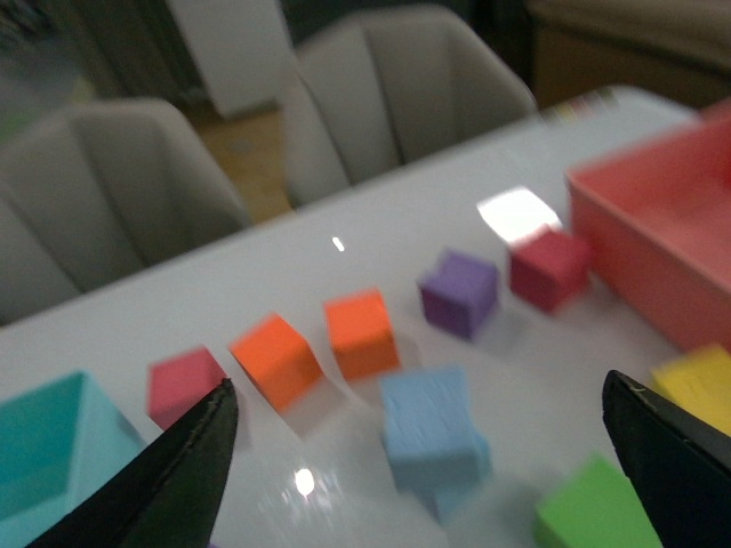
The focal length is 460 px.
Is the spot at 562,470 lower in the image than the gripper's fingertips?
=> Yes.
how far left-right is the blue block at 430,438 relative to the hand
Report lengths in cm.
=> Right 3.2 cm.
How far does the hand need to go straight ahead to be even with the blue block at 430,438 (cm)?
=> Approx. 11.9 cm.
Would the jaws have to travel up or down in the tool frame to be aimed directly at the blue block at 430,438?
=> Down.
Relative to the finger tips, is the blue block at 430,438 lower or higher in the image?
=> Lower.
